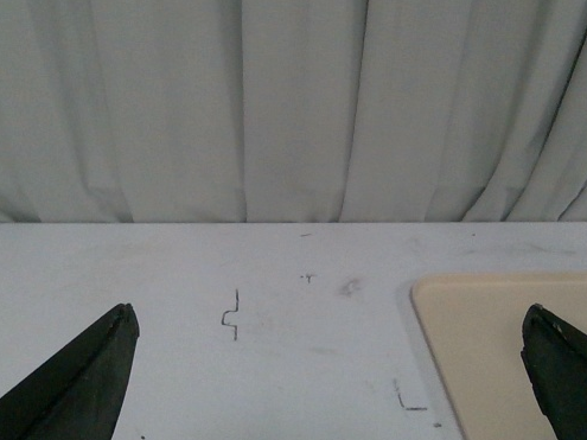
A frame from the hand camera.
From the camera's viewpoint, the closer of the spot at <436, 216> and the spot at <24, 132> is the spot at <24, 132>.
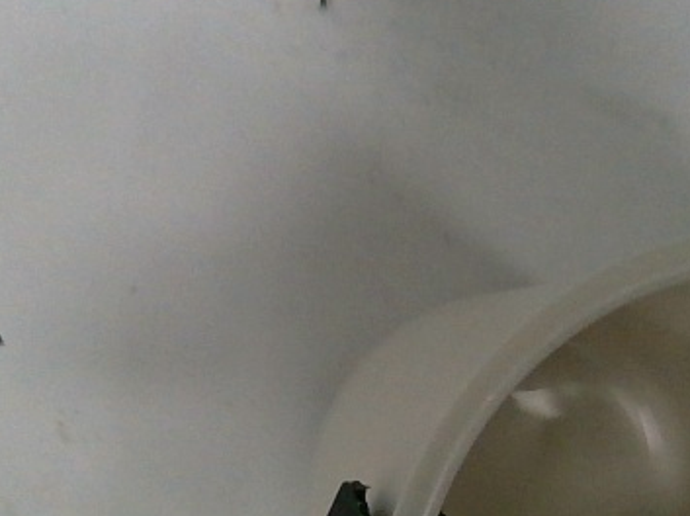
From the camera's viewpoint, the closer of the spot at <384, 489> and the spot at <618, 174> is the spot at <384, 489>.
